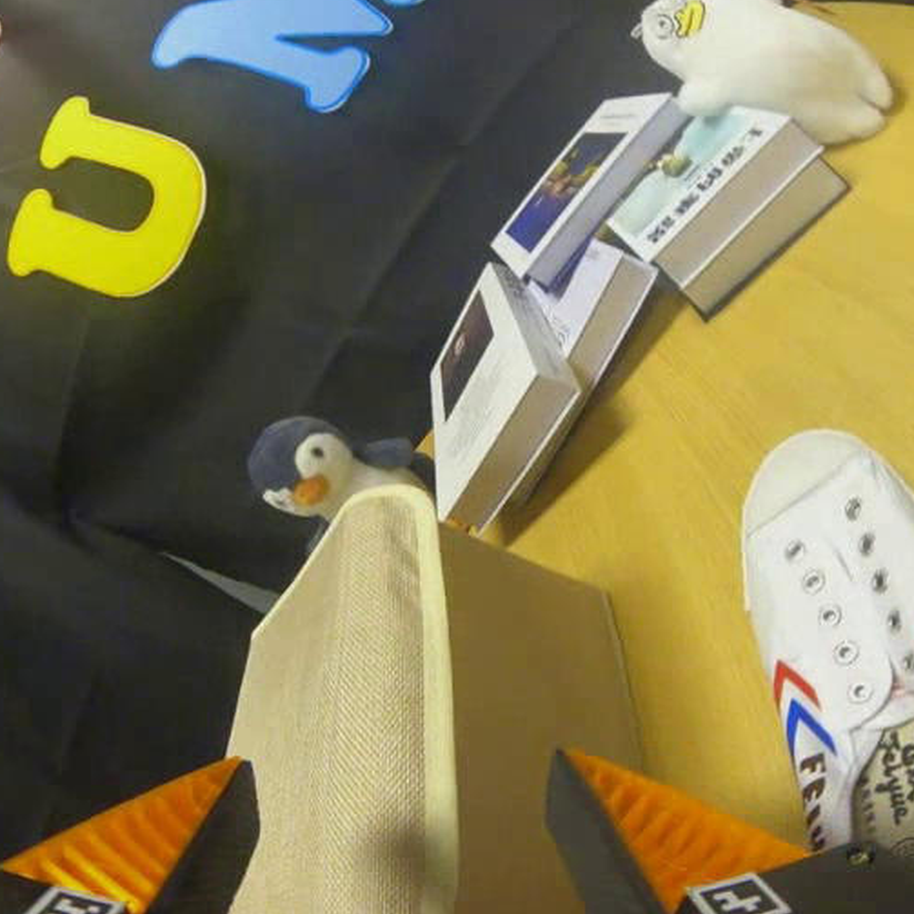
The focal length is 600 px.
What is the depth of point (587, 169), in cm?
41.0
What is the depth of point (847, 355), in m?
0.235
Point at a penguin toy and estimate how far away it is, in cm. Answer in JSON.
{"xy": [313, 469], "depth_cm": 54.4}
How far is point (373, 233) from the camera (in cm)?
69.5
